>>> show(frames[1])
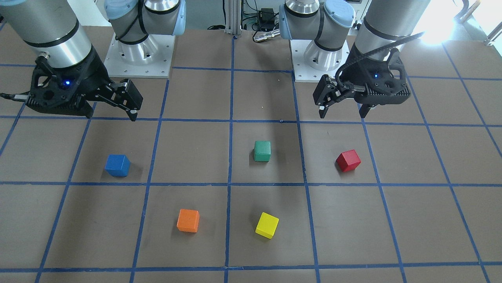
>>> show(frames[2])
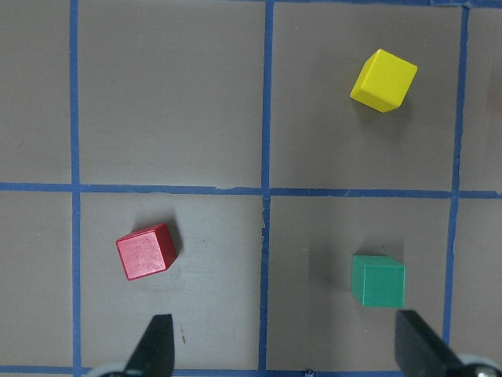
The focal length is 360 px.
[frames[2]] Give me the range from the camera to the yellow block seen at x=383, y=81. Looks like 40.9 centimetres.
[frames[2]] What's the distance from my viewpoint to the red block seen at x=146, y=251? Roughly 41.6 centimetres.
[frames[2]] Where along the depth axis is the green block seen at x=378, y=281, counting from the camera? It's about 42.2 centimetres away.
